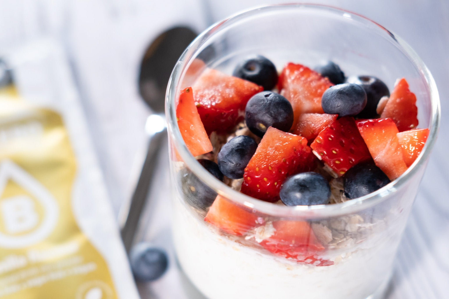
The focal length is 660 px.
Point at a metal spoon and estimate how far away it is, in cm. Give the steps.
Location: (155, 122)
Opposite edges: (126, 251), (171, 28)
Size in pixels = √((171 − 126)² + (251 − 28)²) = 227 px
True size ≈ 10.2 cm
Depth = focal length × true size ÷ size in pixels = 660 × 10.2 ÷ 227 = 29.7 cm
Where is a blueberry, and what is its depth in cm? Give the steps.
Location: (305, 190)
Opposite edges: (280, 191), (330, 188)
Size in pixels = √((330 − 280)² + (191 − 188)²) = 50 px
True size ≈ 1.4 cm
Depth = focal length × true size ÷ size in pixels = 660 × 1.4 ÷ 50 = 18.5 cm
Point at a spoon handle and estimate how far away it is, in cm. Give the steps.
Location: (141, 188)
Opposite edges: (126, 250), (163, 129)
Size in pixels = √((163 − 126)² + (250 − 129)²) = 127 px
True size ≈ 5.2 cm
Depth = focal length × true size ÷ size in pixels = 660 × 5.2 ÷ 127 = 27.0 cm
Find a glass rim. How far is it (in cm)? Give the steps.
Location: (297, 209)
Opposite edges: (165, 110), (434, 142)
Size in pixels = √((434 − 165)² + (142 − 110)²) = 271 px
True size ≈ 7.4 cm
Depth = focal length × true size ÷ size in pixels = 660 × 7.4 ÷ 271 = 18.0 cm
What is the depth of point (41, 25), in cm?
32.4
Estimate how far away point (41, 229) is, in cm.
26.0
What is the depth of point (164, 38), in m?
0.299
